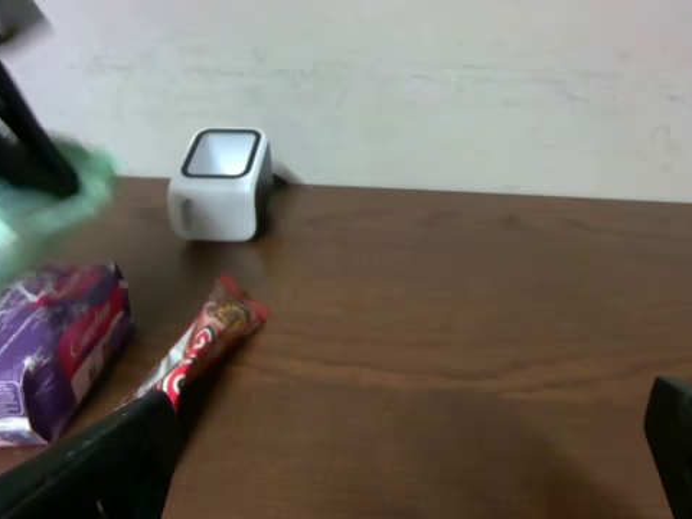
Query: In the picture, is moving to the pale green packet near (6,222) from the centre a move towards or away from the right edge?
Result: Away from
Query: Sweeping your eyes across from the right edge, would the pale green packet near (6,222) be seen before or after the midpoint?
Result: After
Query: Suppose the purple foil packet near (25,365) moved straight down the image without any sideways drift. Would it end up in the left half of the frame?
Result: Yes
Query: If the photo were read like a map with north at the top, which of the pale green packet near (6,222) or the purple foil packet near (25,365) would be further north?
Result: The pale green packet
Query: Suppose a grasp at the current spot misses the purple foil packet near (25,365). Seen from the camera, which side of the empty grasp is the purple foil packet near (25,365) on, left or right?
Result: Left
